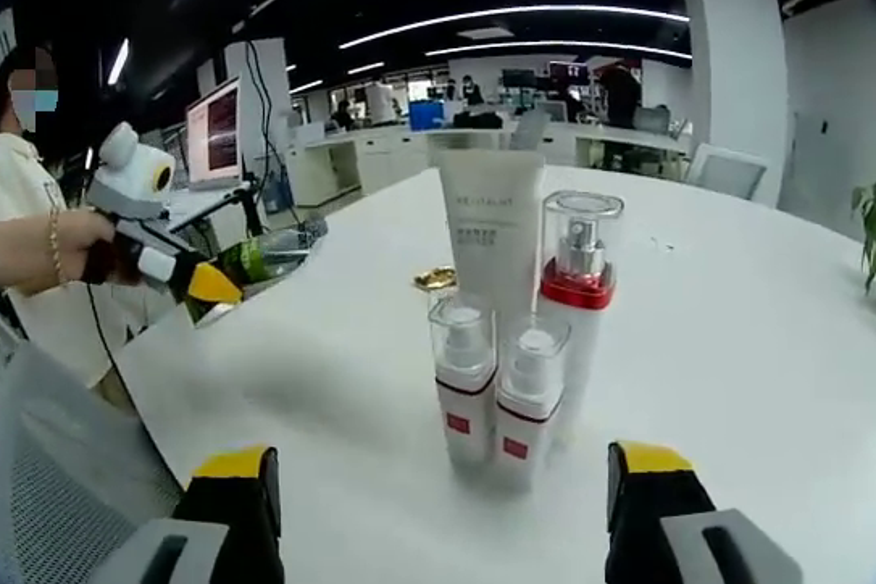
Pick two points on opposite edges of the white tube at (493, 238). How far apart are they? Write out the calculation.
Physical size ≈ 4.8 cm
Opposite edges: (452, 238), (538, 238)
Size in pixels = 538 - 452 = 86 px
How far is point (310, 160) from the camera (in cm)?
336.9
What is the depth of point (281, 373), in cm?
31.6
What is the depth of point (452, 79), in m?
5.018
